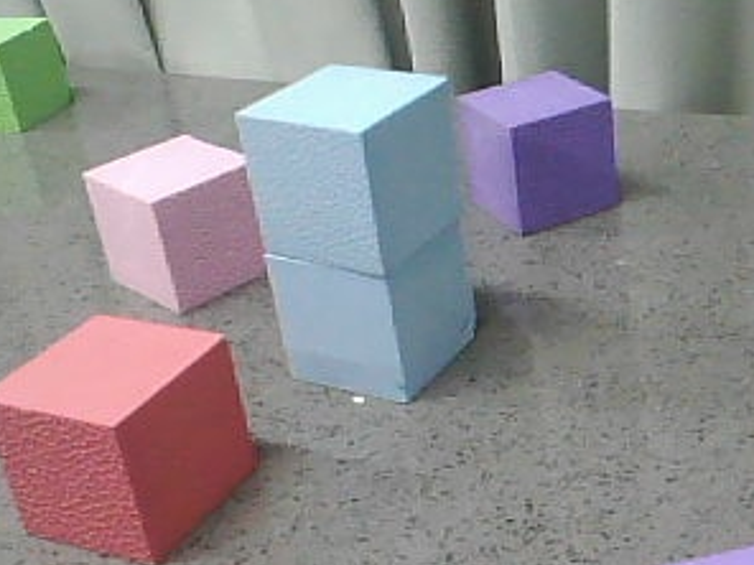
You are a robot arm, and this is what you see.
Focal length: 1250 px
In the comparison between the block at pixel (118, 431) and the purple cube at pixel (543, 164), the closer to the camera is the block.
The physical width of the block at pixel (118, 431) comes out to 9 cm.
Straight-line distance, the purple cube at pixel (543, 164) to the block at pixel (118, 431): 29 cm.
